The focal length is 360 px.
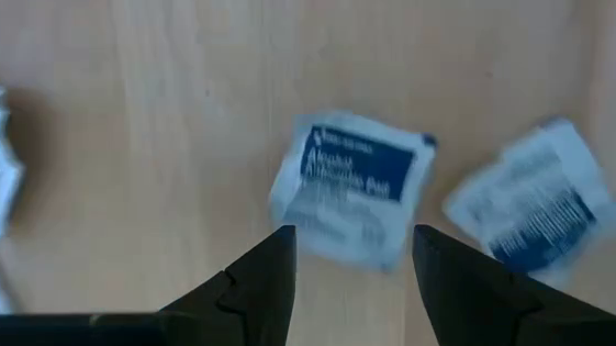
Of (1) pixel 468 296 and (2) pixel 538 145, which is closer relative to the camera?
(1) pixel 468 296

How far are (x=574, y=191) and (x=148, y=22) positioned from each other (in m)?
0.144

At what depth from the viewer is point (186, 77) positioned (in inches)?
4.46

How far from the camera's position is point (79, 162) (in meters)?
0.121

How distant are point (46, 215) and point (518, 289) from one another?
0.143 metres

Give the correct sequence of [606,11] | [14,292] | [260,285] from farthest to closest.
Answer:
[14,292] > [606,11] > [260,285]

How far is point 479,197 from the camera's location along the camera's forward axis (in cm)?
11.2

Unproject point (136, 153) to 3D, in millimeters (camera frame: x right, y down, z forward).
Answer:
(-56, -7, 119)

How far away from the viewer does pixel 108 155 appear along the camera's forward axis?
12.0 cm

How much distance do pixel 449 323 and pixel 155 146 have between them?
101 millimetres

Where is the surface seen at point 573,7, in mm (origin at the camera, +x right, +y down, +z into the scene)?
(79, -49, 102)

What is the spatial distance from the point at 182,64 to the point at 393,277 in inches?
3.87

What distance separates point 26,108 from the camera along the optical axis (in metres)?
0.118

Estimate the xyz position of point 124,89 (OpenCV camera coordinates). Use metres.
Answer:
(-0.059, -0.027, 0.115)

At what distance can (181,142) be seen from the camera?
117 mm

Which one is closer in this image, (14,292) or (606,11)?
(606,11)

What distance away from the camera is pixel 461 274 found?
0.074 meters

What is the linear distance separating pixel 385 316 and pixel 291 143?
0.069 m

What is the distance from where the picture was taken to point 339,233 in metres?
0.118

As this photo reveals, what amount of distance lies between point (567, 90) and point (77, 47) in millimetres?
153

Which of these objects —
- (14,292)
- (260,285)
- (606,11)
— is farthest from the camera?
(14,292)

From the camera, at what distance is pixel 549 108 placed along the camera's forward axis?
0.107 m

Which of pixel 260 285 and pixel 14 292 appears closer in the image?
pixel 260 285
